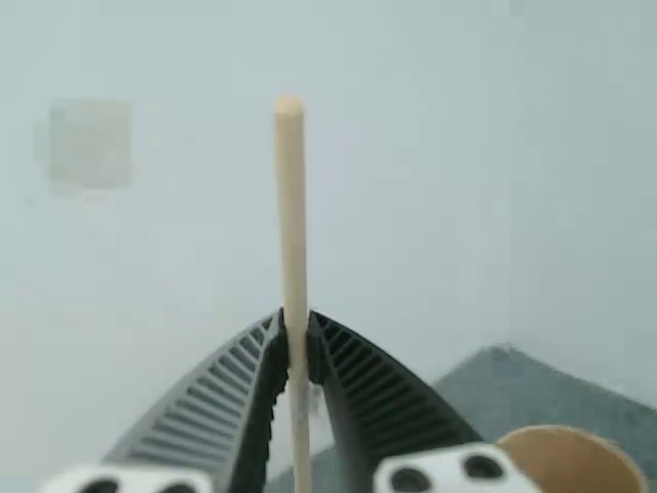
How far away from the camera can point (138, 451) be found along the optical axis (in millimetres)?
81

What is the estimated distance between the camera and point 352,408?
93 mm

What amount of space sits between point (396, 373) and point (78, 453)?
43.1cm

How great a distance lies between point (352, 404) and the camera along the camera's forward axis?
9.3 centimetres

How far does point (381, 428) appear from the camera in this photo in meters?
0.087

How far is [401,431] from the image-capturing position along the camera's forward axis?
0.085 metres

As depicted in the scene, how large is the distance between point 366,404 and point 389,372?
0.011 metres

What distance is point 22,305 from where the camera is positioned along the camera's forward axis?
0.360 metres

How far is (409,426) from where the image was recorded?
0.087 meters

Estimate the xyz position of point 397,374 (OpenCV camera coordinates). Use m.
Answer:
(0.017, 0.028, 0.100)

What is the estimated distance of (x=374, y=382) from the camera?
99 millimetres

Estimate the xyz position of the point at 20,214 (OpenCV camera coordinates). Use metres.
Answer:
(-0.221, -0.021, 0.345)

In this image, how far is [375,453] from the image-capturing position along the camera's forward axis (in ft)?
0.266

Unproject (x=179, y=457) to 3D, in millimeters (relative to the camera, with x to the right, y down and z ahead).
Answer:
(-24, 36, 79)
